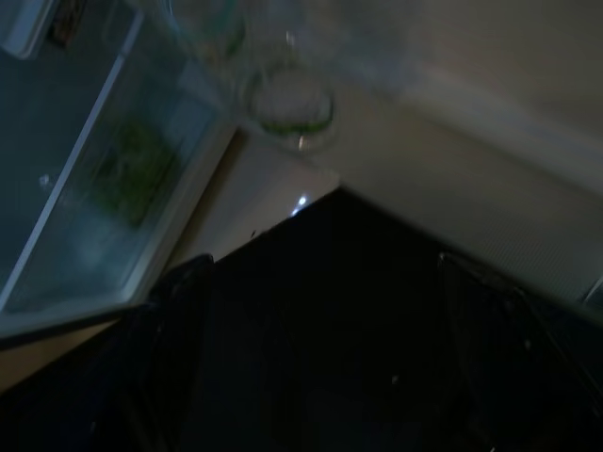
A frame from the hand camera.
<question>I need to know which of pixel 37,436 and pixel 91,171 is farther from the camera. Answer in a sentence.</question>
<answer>Pixel 91,171, it's more distant.</answer>
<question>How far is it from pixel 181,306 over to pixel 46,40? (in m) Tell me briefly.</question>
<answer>Best guess: 0.522 m.</answer>
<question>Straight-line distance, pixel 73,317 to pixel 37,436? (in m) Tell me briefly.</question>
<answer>approx 0.651 m</answer>
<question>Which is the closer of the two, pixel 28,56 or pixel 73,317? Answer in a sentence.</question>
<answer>Pixel 28,56 is closest.</answer>
